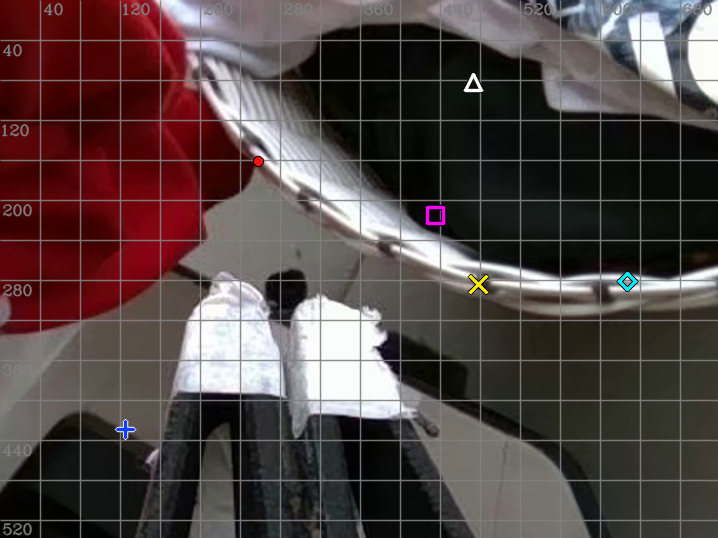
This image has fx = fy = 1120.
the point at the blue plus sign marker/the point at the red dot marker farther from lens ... point at the blue plus sign marker
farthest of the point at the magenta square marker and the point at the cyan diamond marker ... point at the magenta square marker
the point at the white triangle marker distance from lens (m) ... 0.486
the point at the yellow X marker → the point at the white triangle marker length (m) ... 0.092
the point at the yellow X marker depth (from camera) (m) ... 0.447
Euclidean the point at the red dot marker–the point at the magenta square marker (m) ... 0.092
